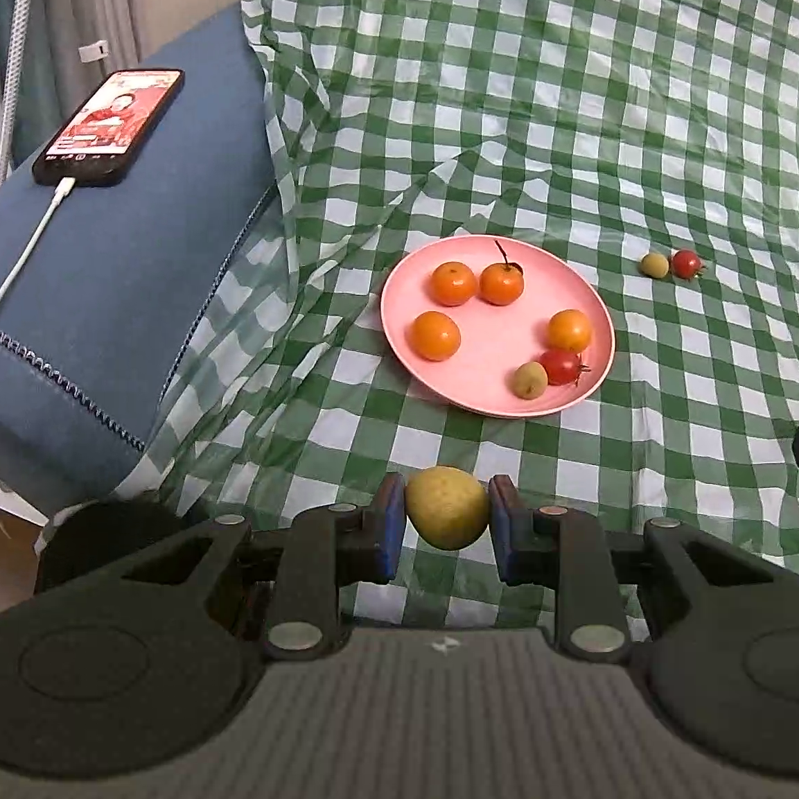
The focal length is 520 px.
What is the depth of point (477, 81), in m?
0.590
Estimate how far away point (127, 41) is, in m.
0.703
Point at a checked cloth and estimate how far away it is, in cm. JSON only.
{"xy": [706, 107], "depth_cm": 58.3}
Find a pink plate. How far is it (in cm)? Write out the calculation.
Pixel: (498, 342)
Opposite edges: (383, 288), (611, 364)
Size in the image = sqrt((611 - 383)^2 + (364 - 288)^2) = 240 px
Physical size ≈ 19.8 cm
Distance from the camera = focal length * physical size / size in the image = 520 * 19.8 / 240 = 42.9 cm
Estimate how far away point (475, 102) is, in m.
0.599
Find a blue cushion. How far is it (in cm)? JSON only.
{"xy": [110, 287], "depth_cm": 25.6}
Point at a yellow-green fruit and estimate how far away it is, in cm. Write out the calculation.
Pixel: (448, 506)
Opposite edges: (444, 466), (451, 551)
Size in the image = sqrt((451 - 444)^2 + (551 - 466)^2) = 85 px
Physical size ≈ 2.2 cm
Distance from the camera = focal length * physical size / size in the image = 520 * 2.2 / 85 = 13.5 cm
